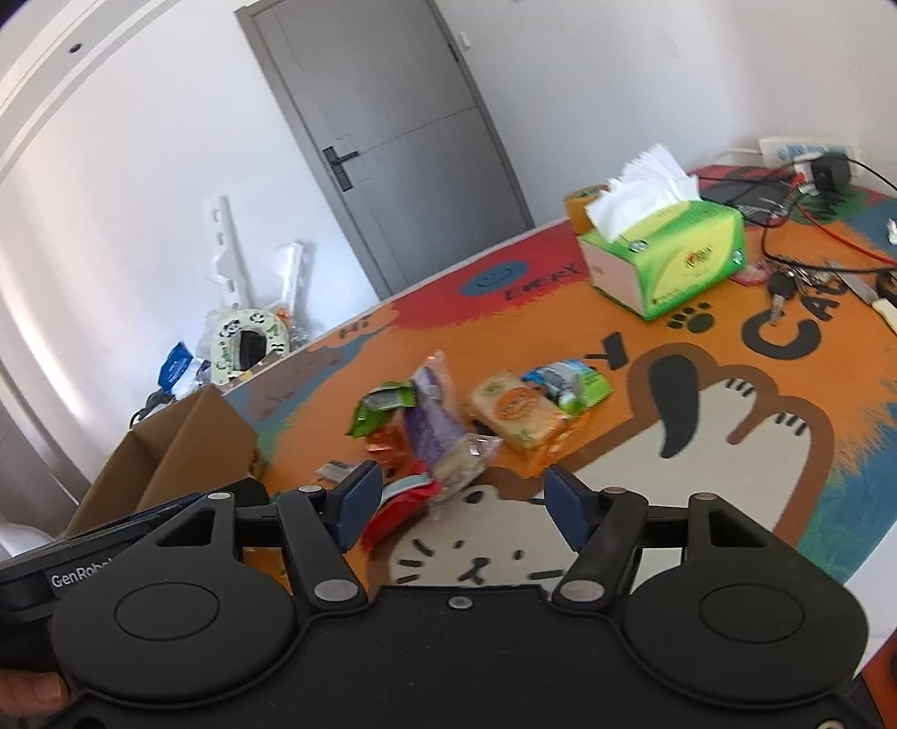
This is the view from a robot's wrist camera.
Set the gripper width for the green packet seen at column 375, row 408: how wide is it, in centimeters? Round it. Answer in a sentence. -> The green packet seen at column 375, row 408 measures 3 cm across.
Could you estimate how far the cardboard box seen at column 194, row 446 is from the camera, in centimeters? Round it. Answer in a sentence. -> The camera is separated from the cardboard box seen at column 194, row 446 by 29 cm.
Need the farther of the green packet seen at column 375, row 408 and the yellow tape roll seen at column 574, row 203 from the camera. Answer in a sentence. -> For the green packet seen at column 375, row 408 versus the yellow tape roll seen at column 574, row 203, the deeper object is the yellow tape roll.
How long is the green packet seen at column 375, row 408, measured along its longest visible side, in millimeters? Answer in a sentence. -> The maximum extent of the green packet seen at column 375, row 408 is roughly 57 mm.
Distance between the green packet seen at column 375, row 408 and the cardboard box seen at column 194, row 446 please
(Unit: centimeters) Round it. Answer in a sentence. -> The estimated distance from the cardboard box seen at column 194, row 446 to the green packet seen at column 375, row 408 is 16 cm.
